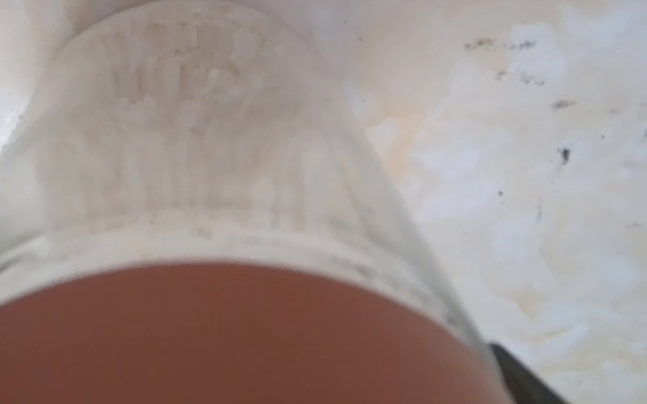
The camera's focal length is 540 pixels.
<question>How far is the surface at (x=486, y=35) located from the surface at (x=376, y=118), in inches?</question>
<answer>1.4</answer>
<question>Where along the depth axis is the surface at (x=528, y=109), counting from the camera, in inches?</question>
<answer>6.8</answer>
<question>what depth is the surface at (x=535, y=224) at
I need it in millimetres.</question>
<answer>199</answer>
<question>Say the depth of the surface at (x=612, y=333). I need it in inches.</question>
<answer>9.3</answer>
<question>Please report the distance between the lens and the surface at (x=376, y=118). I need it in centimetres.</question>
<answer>16.3</answer>
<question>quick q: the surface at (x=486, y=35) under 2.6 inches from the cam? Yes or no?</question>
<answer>no</answer>
